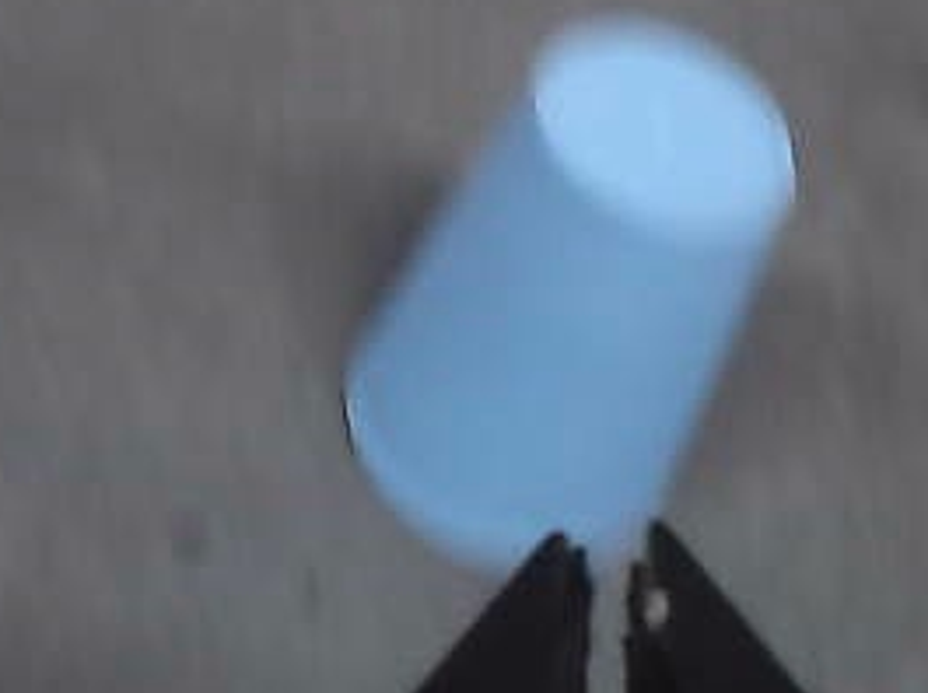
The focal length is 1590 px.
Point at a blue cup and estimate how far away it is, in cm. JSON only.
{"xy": [544, 351], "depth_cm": 33.0}
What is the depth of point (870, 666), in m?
0.383
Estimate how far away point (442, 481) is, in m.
0.359
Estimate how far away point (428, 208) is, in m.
0.439
